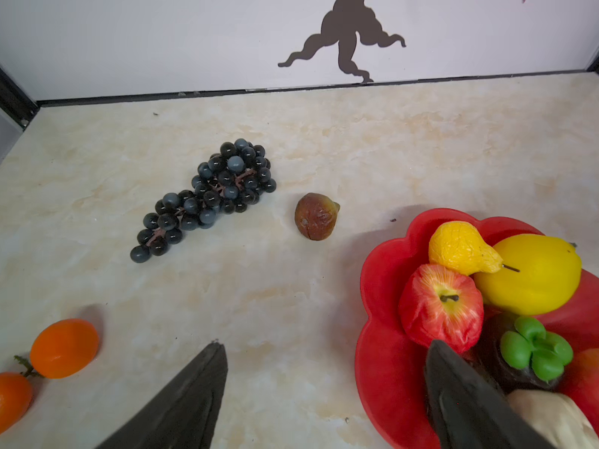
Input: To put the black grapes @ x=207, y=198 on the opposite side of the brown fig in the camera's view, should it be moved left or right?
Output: Right.
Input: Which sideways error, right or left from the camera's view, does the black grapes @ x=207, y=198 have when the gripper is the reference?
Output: Left.
